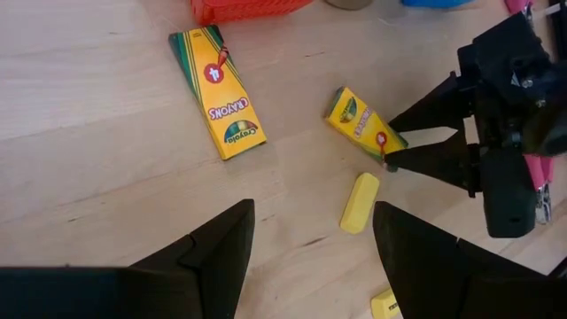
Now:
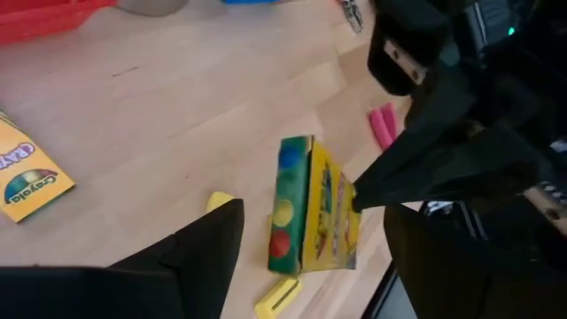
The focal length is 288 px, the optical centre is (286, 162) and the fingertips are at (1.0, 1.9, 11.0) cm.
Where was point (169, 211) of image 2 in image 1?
[324, 183]
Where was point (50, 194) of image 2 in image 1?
[250, 143]
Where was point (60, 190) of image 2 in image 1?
[256, 142]
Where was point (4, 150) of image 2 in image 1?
[231, 100]
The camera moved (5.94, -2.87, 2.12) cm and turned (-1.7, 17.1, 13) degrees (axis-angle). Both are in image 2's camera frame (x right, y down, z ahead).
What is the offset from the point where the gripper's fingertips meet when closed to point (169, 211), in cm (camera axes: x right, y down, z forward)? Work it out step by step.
Match in image 1: (324, 183)
Lens distortion: small
Corrected for the turn = (324, 183) rotated by (1.7, -17.1, -13) degrees = (241, 175)
Disparity in x = 241 - 169 = 72 px
Pixels from centre = 241 - 286 = -45 px
Depth = (focal length * move right - pixels from centre * move ahead) / disparity = (288 * 5.94 - (-45) * 2.12) / 72 = (1710.72 - (-95.4)) / 72 = 1806.12 / 72 = 25.1 cm
Right of the camera = (x - centre x) * depth / focal length = (169 - 286) * 25.1 / 288 = -10.2 cm
Down from the camera = (y - centre y) * depth / focal length = (211 - 162) * 25.1 / 288 = 4.3 cm
From the fingertips = (right, down, depth) - fingertips = (-10.2, 4.3, 25.1) - (1.0, 1.9, 11.0) = (-11.2, 2.4, 14.1) cm
Would the fingertips close on that exact spot? no
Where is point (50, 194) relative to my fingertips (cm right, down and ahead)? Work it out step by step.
Match in image 1: (250, 143)
Lens distortion: small
Corrected for the turn = (250, 143) rotated by (1.7, -17.1, -13) degrees = (152, 152)
Disparity in x = 152 - 50 = 102 px
Pixels from centre = 152 - 286 = -134 px
Depth = (focal length * move right - pixels from centre * move ahead) / disparity = (288 * 5.94 - (-134) * 2.12) / 102 = (1710.72 - (-284.08)) / 102 = 1994.8 / 102 = 19.6 cm
Right of the camera ~ -16.3 cm
Down from the camera ~ 2.2 cm
From the fingertips = (right, down, depth) - fingertips = (-16.3, 2.2, 19.6) - (1.0, 1.9, 11.0) = (-17.3, 0.3, 8.6) cm
Would the fingertips close on that exact spot? no
